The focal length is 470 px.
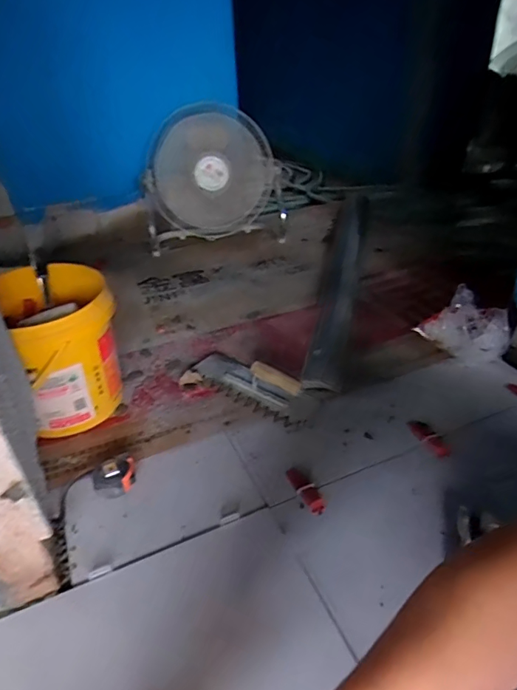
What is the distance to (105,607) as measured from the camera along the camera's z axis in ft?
1.947

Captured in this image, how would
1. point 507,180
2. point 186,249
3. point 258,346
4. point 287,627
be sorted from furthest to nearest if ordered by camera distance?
point 507,180
point 186,249
point 258,346
point 287,627

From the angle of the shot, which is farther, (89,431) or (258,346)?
(258,346)

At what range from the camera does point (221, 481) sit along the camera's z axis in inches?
30.59

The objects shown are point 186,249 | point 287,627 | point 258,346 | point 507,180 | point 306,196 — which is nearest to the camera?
point 287,627

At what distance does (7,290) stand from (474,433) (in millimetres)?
889

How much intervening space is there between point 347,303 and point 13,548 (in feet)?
2.973

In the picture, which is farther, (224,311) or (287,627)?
(224,311)

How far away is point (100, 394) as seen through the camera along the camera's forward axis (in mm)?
861

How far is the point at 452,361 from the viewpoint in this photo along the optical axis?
1.024m

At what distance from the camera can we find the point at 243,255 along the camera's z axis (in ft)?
4.792

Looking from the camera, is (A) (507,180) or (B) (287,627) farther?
(A) (507,180)

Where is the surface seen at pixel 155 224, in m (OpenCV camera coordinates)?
(-0.322, -0.378, 1.477)

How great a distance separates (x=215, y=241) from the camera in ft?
4.984

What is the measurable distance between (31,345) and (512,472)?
2.553 ft

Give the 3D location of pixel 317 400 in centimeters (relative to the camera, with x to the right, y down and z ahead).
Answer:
(11.6, 10.7, 92.3)

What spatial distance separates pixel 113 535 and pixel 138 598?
12.4 centimetres

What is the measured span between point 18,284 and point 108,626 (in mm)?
608

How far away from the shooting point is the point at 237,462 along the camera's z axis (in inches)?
31.61

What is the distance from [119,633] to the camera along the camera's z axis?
1.888ft

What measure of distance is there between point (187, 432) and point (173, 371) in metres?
0.187

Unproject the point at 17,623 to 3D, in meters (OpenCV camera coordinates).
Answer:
(-0.301, 0.347, 0.589)

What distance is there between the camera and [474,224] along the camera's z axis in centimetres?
173.5
